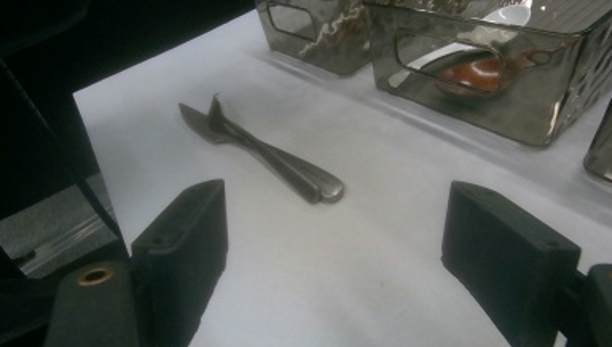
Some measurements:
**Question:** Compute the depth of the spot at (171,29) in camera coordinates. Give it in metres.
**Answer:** 1.170 metres

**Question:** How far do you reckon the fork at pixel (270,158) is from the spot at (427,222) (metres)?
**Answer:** 0.130 metres

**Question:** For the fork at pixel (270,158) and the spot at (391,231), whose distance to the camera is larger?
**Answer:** the fork at pixel (270,158)

